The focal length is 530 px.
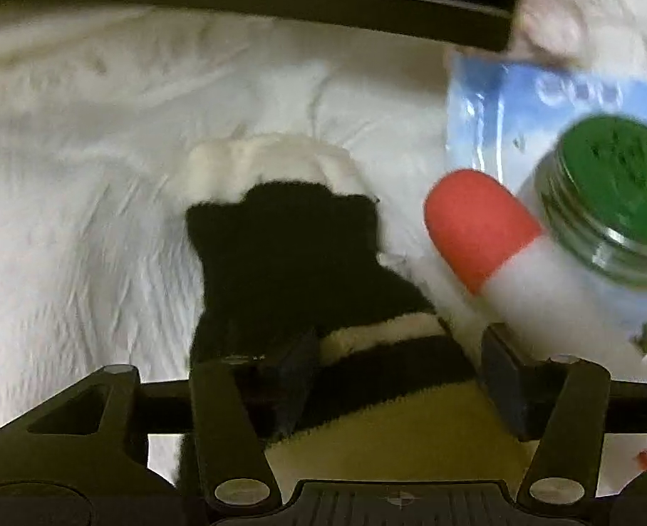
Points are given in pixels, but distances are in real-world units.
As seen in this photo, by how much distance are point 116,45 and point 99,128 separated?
64 mm

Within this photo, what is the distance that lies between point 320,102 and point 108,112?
0.333ft

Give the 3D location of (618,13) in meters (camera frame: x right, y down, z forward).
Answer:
(0.154, -0.131, 0.229)

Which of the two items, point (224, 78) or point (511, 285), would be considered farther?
point (224, 78)

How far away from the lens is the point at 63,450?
0.07 metres

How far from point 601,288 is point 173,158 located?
17.3cm

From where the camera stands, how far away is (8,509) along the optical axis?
0.188 ft

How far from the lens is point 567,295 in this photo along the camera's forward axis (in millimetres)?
141

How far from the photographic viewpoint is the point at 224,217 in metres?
0.21

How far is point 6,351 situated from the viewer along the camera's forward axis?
0.16 meters

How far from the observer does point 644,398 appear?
3.16 inches

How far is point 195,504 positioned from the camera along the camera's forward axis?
0.07 meters

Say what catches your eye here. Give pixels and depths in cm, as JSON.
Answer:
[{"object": "white cloth", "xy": [5, 180], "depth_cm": 18.4}]

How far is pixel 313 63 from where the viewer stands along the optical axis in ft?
0.80

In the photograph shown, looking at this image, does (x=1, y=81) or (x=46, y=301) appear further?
(x=1, y=81)

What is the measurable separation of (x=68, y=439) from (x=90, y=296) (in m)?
0.11

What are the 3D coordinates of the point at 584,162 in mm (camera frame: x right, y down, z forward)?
(84, -32, 157)
